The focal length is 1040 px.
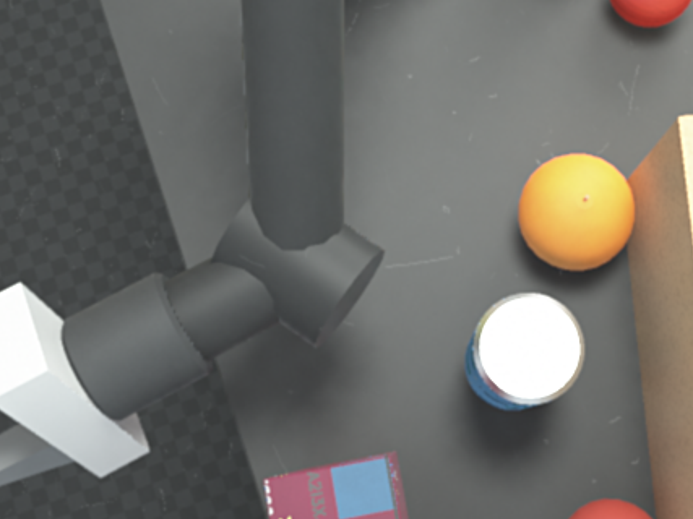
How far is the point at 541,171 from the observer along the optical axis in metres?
0.693

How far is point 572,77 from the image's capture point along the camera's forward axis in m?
0.759

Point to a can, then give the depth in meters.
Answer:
(525, 352), 0.605 meters

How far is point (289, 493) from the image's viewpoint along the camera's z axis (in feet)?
1.758

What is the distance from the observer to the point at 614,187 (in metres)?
0.674

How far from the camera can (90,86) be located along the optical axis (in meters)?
1.442

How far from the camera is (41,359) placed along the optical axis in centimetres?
53.1

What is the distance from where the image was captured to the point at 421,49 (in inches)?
30.30

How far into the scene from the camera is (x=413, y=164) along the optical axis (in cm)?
75.5
